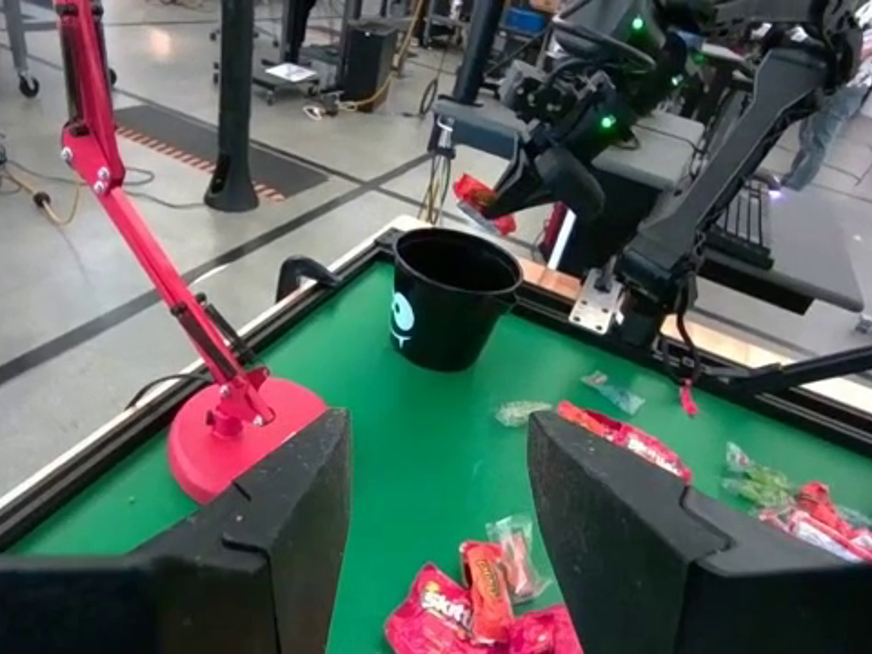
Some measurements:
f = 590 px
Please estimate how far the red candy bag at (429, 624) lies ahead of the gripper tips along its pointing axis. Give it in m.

I'd say 0.221 metres.

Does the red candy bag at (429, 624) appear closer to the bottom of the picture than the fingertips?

Yes.

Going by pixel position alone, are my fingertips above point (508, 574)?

Yes.

